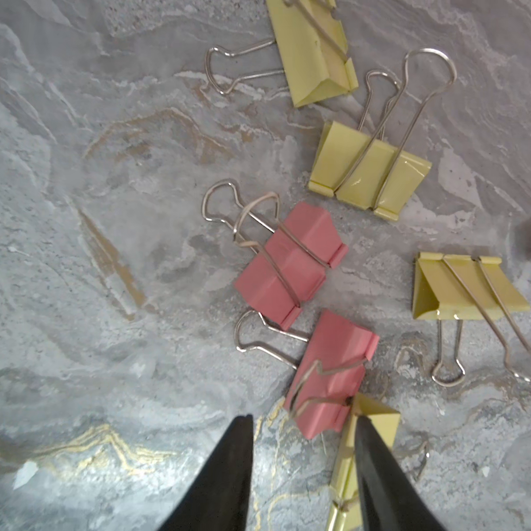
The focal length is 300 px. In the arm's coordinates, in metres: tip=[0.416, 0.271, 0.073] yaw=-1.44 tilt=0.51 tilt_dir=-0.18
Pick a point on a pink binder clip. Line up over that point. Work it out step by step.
Pink binder clip: at (342, 345)
Where the gripper would land: (286, 369)
Error right in the picture ~ 0.024 m
Error up in the picture ~ 0.015 m
Picture right, in the arm's axes = (cos(yaw), sin(yaw)) = (cos(-1.44), sin(-1.44)) = (0.130, -0.991)
Picture up, in the arm's axes = (-sin(yaw), cos(yaw)) = (0.991, 0.130)
Move = error right * picture right + error up * picture up = 0.024 * (0.130, -0.991) + 0.015 * (0.991, 0.130) = (0.018, -0.022) m
Target = tip + move = (0.416, 0.271) + (0.018, -0.022) = (0.434, 0.249) m
Length of the move = sqrt(0.018**2 + (-0.022)**2) = 0.028 m
Already lined up (within 0.02 m)? 0.028 >= 0.02, so no
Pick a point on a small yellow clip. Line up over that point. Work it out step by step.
Small yellow clip: at (345, 513)
Where the gripper would land: (286, 369)
Error right in the picture ~ 0.024 m
Error up in the picture ~ -0.051 m
Picture right, in the arm's axes = (cos(yaw), sin(yaw)) = (cos(-1.44), sin(-1.44)) = (0.130, -0.991)
Picture up, in the arm's axes = (-sin(yaw), cos(yaw)) = (0.991, 0.130)
Move = error right * picture right + error up * picture up = 0.024 * (0.130, -0.991) + (-0.051) * (0.991, 0.130) = (-0.047, -0.030) m
Target = tip + move = (0.416, 0.271) + (-0.047, -0.030) = (0.369, 0.241) m
Length of the move = sqrt((-0.047)**2 + (-0.030)**2) = 0.056 m
Already lined up (within 0.02 m)? 0.056 >= 0.02, so no
